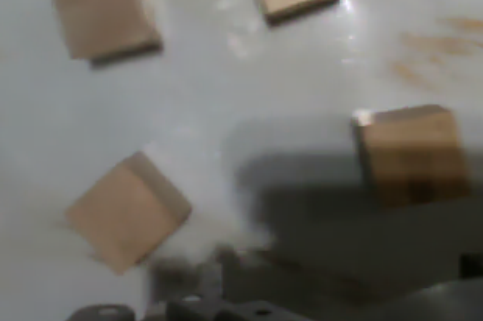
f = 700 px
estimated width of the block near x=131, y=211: 3.6cm.
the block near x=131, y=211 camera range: 24.3cm.
